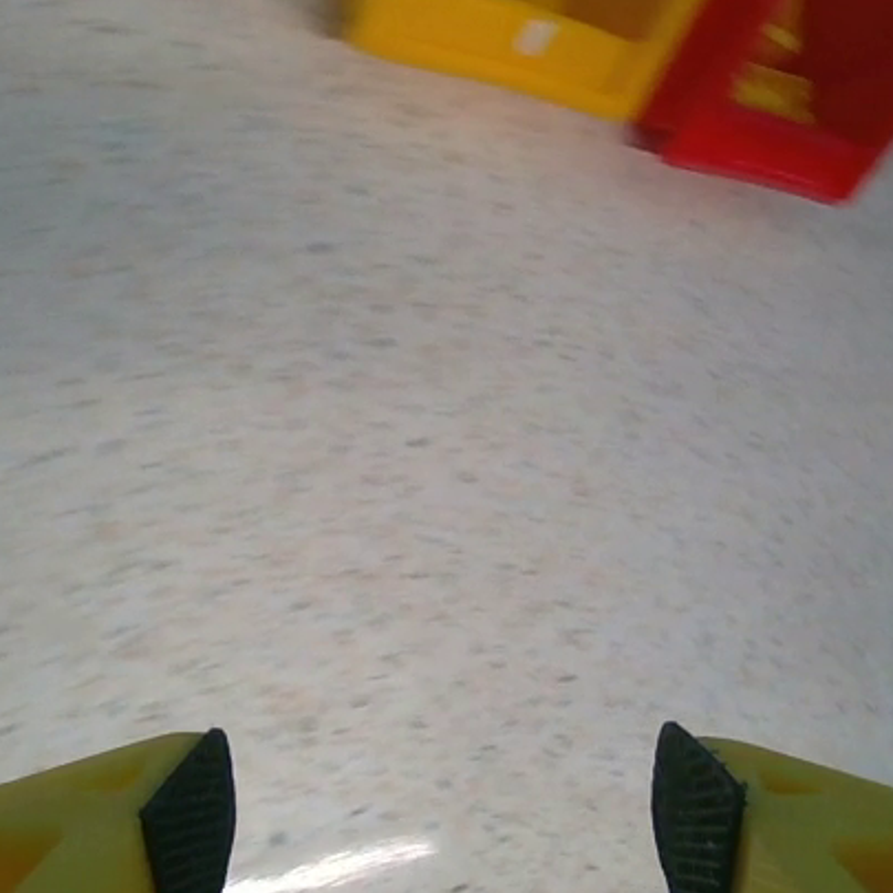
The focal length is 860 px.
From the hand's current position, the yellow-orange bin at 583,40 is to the right.
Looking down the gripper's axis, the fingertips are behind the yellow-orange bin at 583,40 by 26.8 cm.
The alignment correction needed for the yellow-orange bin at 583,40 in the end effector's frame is 4.6 cm to the right and 6.9 cm up.
